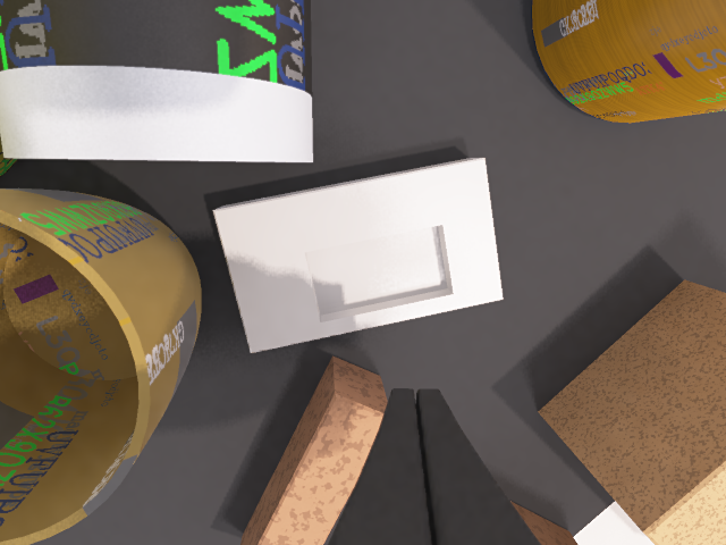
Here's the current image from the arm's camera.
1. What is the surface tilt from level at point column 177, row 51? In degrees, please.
17
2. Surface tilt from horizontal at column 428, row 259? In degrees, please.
0
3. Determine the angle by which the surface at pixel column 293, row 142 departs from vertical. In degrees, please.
27
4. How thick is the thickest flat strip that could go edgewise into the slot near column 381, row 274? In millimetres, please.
22
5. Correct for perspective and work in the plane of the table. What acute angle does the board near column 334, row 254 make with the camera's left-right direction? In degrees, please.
11
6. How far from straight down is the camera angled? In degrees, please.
13
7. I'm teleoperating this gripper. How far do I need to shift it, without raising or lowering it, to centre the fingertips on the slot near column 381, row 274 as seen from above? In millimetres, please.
22
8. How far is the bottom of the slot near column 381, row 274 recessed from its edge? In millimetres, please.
7
